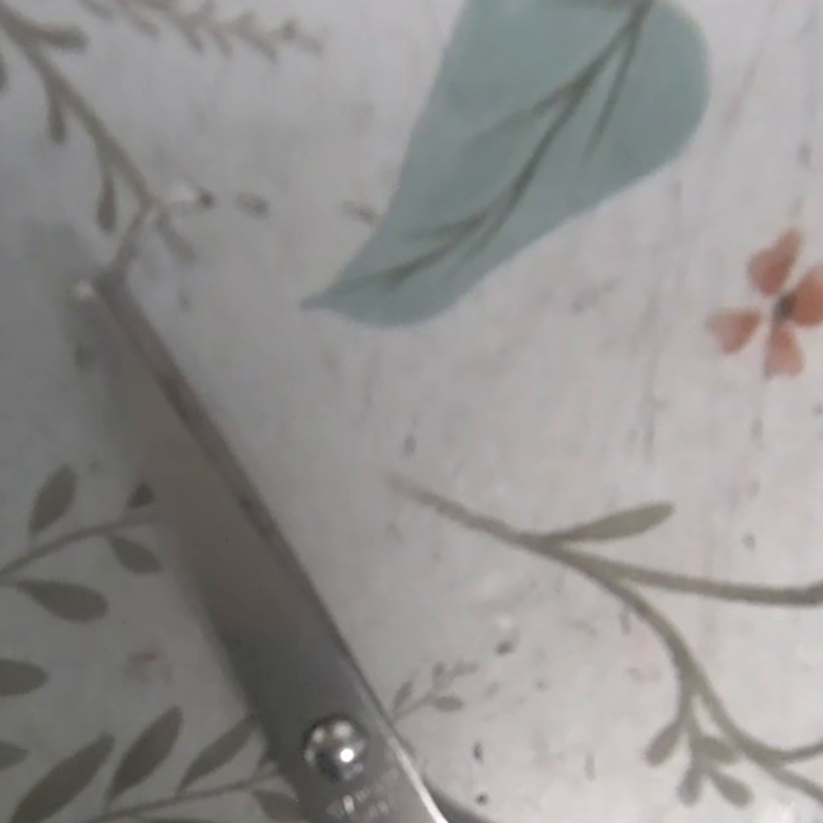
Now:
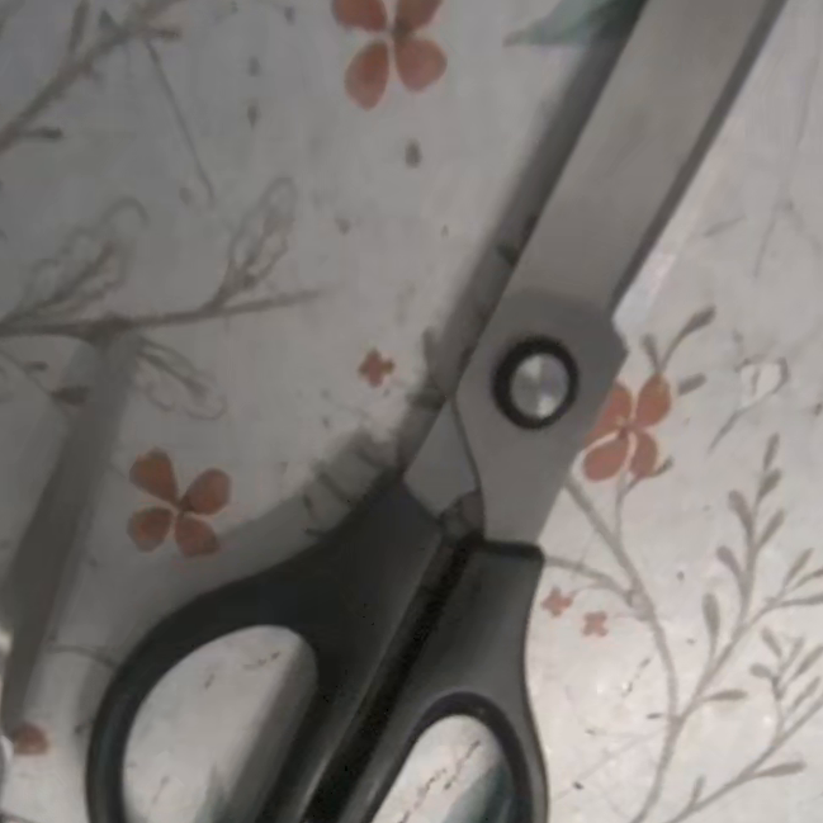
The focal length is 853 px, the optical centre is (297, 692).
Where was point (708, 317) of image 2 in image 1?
out of view
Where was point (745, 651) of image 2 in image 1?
out of view
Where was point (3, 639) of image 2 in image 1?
out of view
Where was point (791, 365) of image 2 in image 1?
out of view
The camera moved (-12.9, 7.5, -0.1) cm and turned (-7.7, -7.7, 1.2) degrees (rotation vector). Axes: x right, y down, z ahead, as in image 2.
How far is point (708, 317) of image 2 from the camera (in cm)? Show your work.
Same point in image 1: out of view, so can't triangulate
Depth by eye ≈ 10.2 cm
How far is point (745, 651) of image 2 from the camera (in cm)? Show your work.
Same point in image 1: out of view, so can't triangulate
Depth by eye ≈ 12.1 cm
